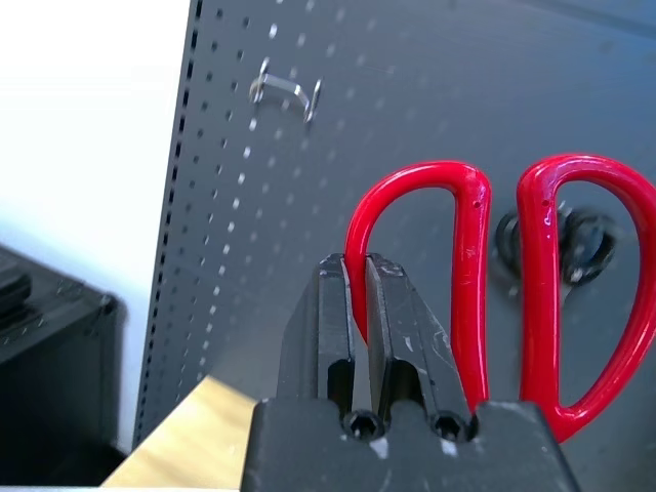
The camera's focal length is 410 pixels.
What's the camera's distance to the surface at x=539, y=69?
25.8 centimeters
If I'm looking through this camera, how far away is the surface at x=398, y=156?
30.2 centimeters
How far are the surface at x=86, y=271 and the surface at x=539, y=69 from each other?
58.7 centimeters
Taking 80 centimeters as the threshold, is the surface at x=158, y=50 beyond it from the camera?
no
